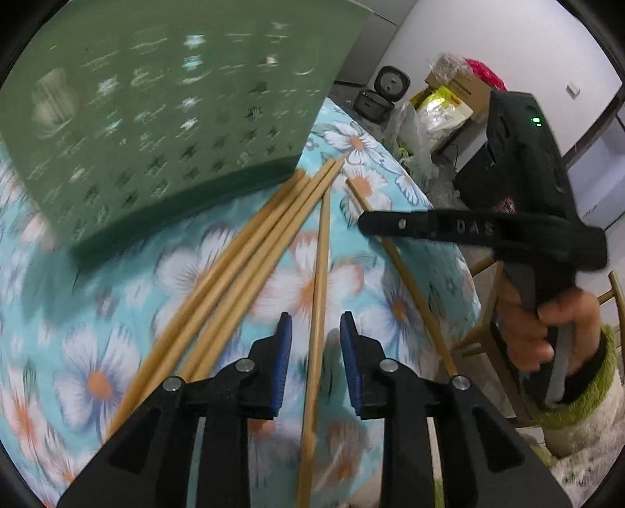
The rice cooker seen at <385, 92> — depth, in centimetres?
130.9 centimetres
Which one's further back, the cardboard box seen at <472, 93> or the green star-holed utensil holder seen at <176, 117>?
The cardboard box
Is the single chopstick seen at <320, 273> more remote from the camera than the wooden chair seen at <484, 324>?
No
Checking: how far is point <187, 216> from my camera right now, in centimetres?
13.2 centimetres
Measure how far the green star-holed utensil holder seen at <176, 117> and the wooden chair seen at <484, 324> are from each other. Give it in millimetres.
479 millimetres
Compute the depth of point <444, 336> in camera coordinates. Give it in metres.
0.175 metres
